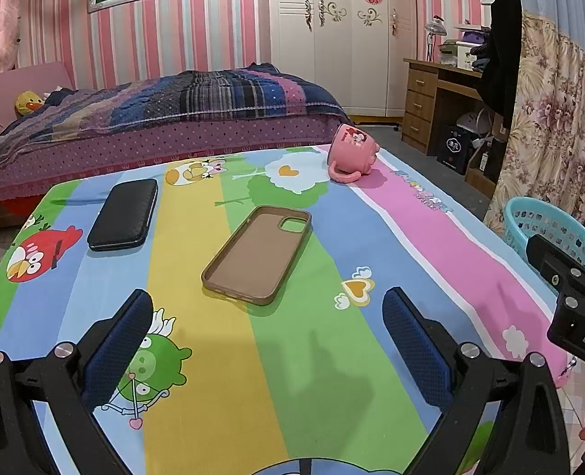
The 3D distance between the brown phone case at [257, 253] and the pink mug at [353, 151] comes to twenty-four centimetres.
The Euclidean distance from the black phone wallet at [124, 220] to the colourful cartoon cloth at [221, 379] measures twenty-four centimetres.
distance from the wooden desk at [439, 100] to the bed at [157, 114] is roughly one hundred eighty-nine centimetres
The camera is separated from the bed at [157, 114] by ninety-six centimetres.
Going straight from pixel [221, 334] to the white wardrobe at [339, 14] covers two hundred seventy-five centimetres.
The straight-line distance between pixel [224, 114] and pixel [328, 73] is one hundred seventy-two centimetres.
Given the wooden desk at [439, 100] and the colourful cartoon cloth at [221, 379], the farther one from the lens is the wooden desk.
The pink mug at [353, 151] appears at a camera distance of forty-two centimetres.
